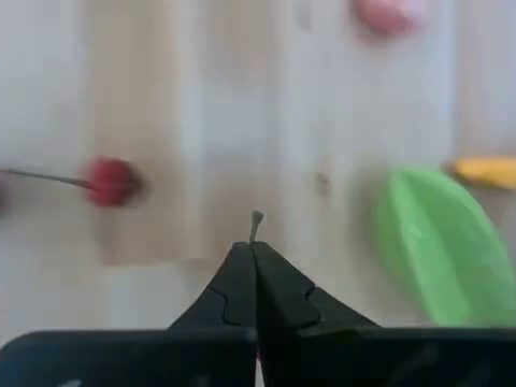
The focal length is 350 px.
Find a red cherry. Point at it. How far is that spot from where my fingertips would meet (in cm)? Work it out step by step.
Where the fingertips would meet: at (250, 255), depth ≈ 10.9 cm
Red cherry: at (113, 178), depth ≈ 12.8 cm
Forward = object depth - fingertip depth = 12.8 - 10.9 = 1.9 cm
Right of the fingertips ≈ -4.8 cm
Down from the fingertips ≈ -2.5 cm
Total distance = √(forward² + right² + down²) = √(1.9² + (-4.8)² + (-2.5)²) = 5.7 cm
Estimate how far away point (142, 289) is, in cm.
14.8
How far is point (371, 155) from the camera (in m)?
0.167
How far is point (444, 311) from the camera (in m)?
0.144
